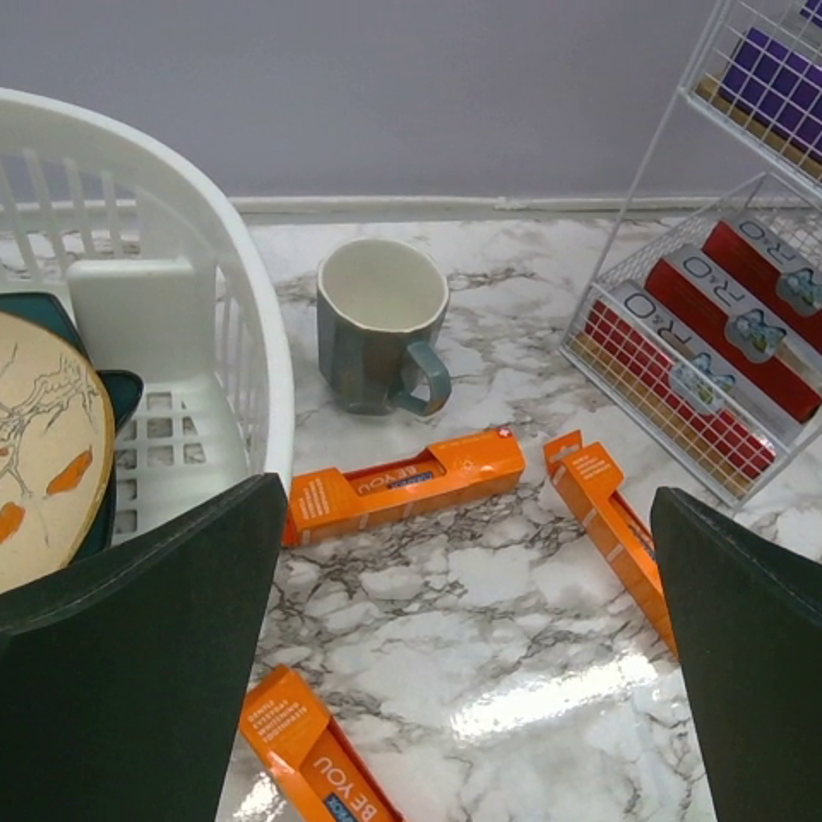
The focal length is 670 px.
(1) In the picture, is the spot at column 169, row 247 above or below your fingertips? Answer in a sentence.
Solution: The spot at column 169, row 247 appears above the fingertips in the picture.
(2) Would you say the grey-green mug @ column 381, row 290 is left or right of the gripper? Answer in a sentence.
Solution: With respect to the fingers, the grey-green mug @ column 381, row 290 is located on the left.
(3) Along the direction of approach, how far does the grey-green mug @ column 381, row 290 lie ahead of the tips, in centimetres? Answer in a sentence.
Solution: To be level with the grey-green mug @ column 381, row 290, the gripper must still advance 27.0 centimetres.
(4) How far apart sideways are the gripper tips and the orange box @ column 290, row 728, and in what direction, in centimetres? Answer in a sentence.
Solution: The left-right offset of the orange box @ column 290, row 728 with respect to the end effector is 9.7 centimetres left.
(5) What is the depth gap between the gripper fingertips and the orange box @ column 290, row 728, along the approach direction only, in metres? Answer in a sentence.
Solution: The axial distance from the jaws to the orange box @ column 290, row 728 is 0.016 metres.
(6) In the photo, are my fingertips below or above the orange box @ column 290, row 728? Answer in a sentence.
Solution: The fingertips appear above the orange box @ column 290, row 728 in the photo.
